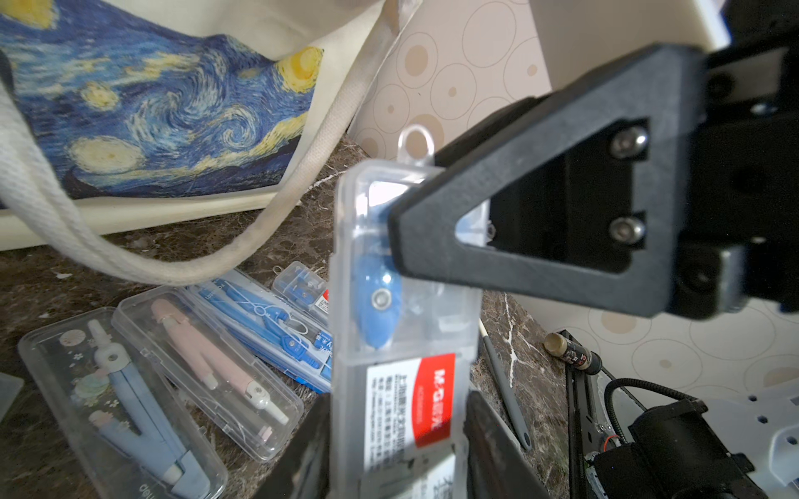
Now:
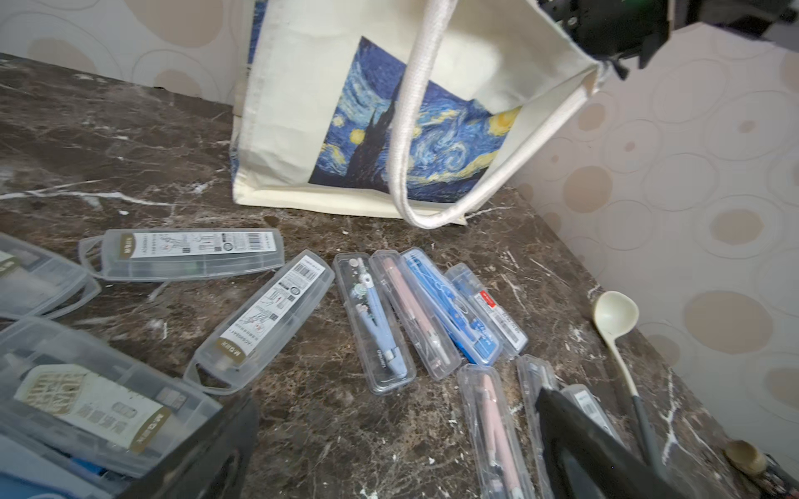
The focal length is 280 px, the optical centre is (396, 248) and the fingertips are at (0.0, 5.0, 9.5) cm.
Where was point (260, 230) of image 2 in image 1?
out of view
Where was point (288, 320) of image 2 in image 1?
out of view
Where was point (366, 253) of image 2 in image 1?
[110, 306]
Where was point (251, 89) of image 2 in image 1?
out of view
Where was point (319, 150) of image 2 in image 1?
out of view
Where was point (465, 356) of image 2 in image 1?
[312, 391]
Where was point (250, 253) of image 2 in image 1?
out of view
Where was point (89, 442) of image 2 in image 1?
out of view
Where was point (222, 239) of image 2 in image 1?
out of view
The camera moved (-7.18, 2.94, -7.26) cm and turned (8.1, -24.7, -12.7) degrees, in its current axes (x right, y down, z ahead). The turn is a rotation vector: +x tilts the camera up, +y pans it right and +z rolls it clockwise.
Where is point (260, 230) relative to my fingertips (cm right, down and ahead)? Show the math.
In image 1: out of view, so can't triangulate
Depth ~ 27.5 cm
Right of the camera = (x - centre x) * depth / focal length = (260 - 396) * 27.5 / 280 = -13.4 cm
Down from the camera = (y - centre y) * depth / focal length = (230 - 248) * 27.5 / 280 = -1.8 cm
From the fingertips = (right, down, depth) - fingertips = (-13.4, -1.8, 27.5) - (0.0, 5.0, 9.5) = (-13.4, -6.8, 18.0) cm
Would closing now pinch that exact spot? no
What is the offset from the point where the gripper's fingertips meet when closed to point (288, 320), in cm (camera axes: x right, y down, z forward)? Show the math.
In image 1: out of view, so can't triangulate
Depth ~ 23.2 cm
Right of the camera ~ -9.0 cm
Down from the camera ~ 5.5 cm
From the fingertips = (right, down, depth) - fingertips = (-9.0, 5.5, 23.2) - (0.0, 5.0, 9.5) = (-9.0, 0.5, 13.7) cm
Would closing now pinch that exact spot? no
